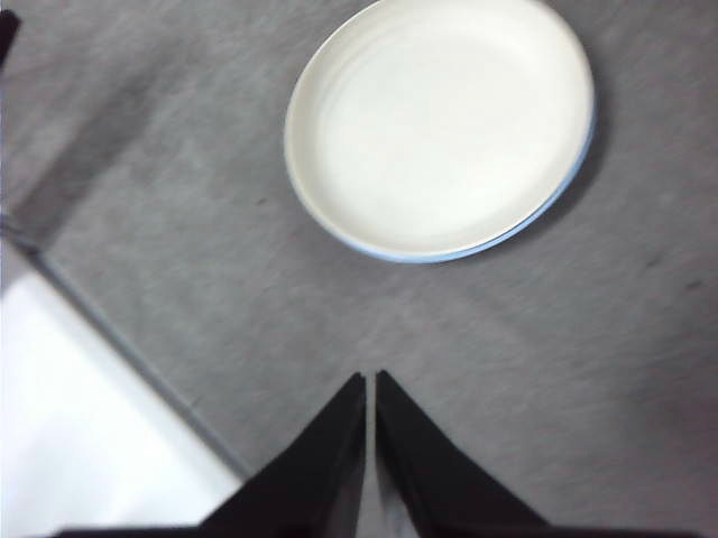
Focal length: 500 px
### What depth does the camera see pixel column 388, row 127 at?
Approximately 37.6 cm

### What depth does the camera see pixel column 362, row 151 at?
Approximately 37.5 cm

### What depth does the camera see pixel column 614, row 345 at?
Approximately 29.1 cm

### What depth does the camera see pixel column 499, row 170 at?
Approximately 33.8 cm

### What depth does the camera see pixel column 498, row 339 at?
Approximately 31.3 cm

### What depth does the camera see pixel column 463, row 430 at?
Approximately 30.4 cm

